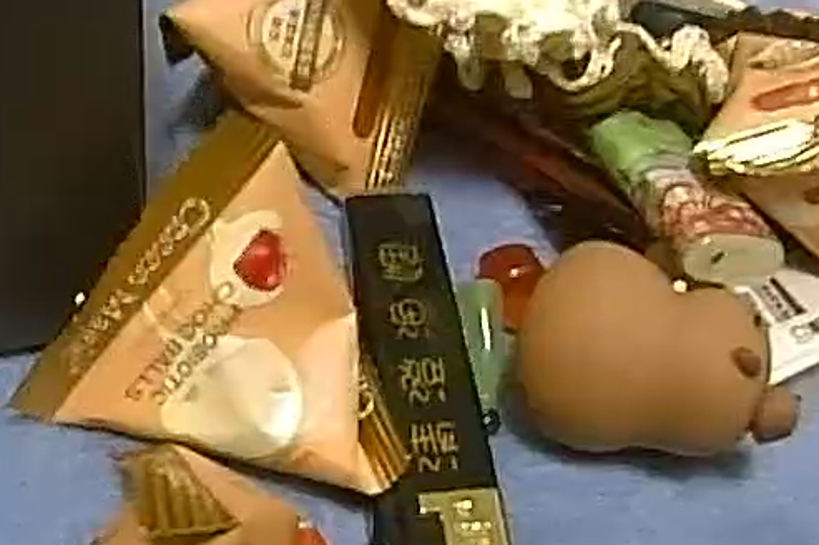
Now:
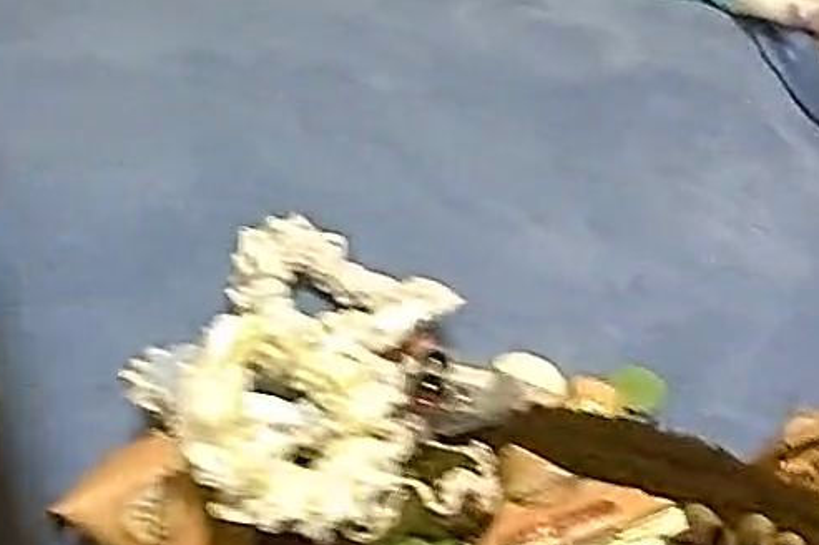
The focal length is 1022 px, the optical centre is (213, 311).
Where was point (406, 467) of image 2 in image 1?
[620, 17]
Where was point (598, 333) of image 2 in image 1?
out of view
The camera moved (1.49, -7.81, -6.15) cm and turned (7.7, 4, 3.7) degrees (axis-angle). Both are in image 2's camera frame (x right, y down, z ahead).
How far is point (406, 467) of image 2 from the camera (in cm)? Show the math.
Match in image 1: (620, 17)
Lens distortion: too large to triangulate
Depth by eye ≈ 26.0 cm
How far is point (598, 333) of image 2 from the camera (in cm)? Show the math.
Match in image 1: out of view, so can't triangulate
Depth by eye ≈ 35.2 cm
